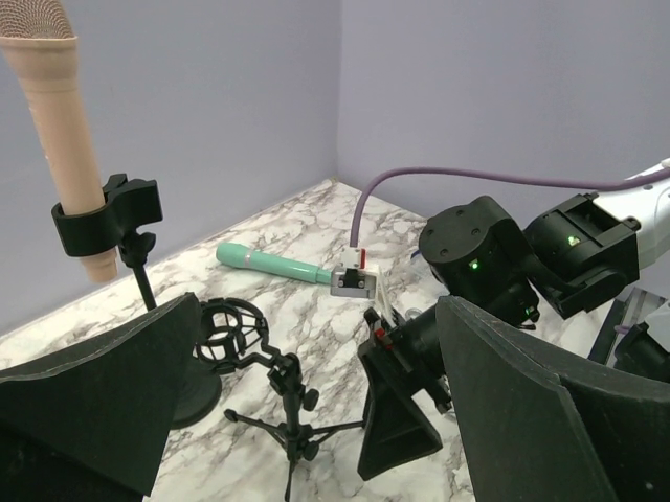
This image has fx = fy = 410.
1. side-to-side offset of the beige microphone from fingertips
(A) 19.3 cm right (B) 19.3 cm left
(B)
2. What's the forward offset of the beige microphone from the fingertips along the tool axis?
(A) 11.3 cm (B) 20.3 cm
(B)
